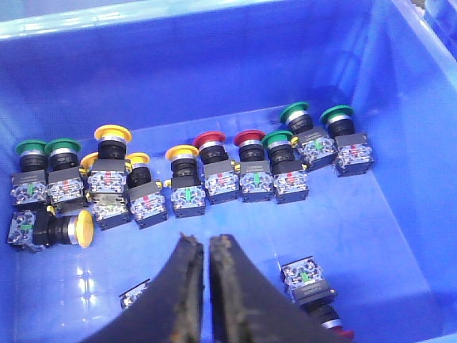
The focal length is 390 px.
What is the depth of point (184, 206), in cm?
40.5
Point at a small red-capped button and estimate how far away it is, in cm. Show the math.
Position in the image: (252, 134)
Opposite edges: (233, 140), (263, 132)
Size in pixels = √((263 − 233)² + (140 − 132)²) = 31 px
True size ≈ 3.5 cm
Depth = focal length × true size ÷ size in pixels = 390 × 3.5 ÷ 31 = 44.0 cm
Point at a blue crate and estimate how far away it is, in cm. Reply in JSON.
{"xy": [174, 70], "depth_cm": 40.8}
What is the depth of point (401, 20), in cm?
35.0
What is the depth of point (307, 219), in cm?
42.1
